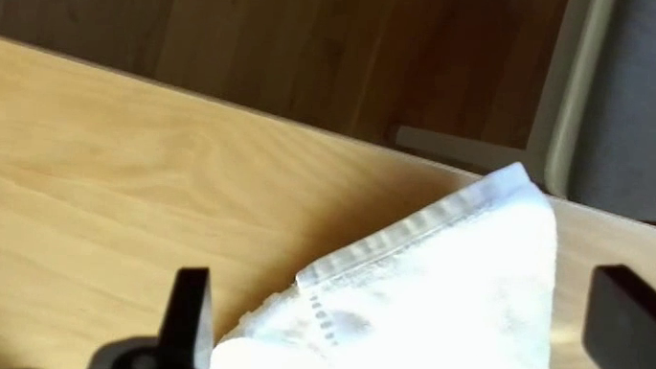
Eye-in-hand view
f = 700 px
How far away from the viewer does the surface at (x=468, y=78) sit? Answer in metres.
Answer:
about 1.238 metres
Determine whether the surface at (x=384, y=222) is positioned farther from the camera than the surface at (x=474, y=76). Yes or no?
Answer:
no
Looking at this photo, what's the depth of the surface at (x=432, y=147)? Answer in metres.
Answer:
about 1.075 metres
Camera-to-surface at (x=151, y=51) range? Answer in metres.
Answer:
about 1.076 metres
Say whether the surface at (x=266, y=362) sits closer to the lens than the surface at (x=573, y=334) does. Yes or no?
Answer:
yes
The surface at (x=151, y=51) to the surface at (x=384, y=222), how far? Answer in metres.
Answer:
about 0.769 metres
